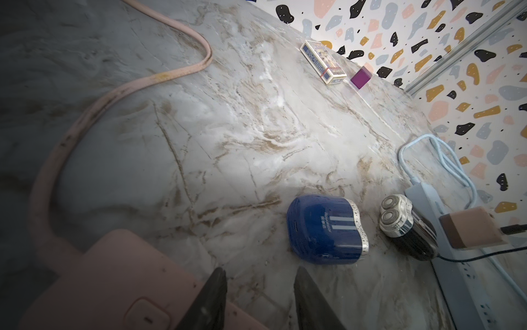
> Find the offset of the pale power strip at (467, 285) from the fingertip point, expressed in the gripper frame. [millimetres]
The move is 243 millimeters to the right, 120 millimeters down and 73 millimeters forward.
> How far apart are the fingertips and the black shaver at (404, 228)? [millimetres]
197 millimeters, roughly.
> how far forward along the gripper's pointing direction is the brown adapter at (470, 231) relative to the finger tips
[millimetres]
That'd be 107 millimeters.
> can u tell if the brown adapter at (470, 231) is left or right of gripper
My answer: right.
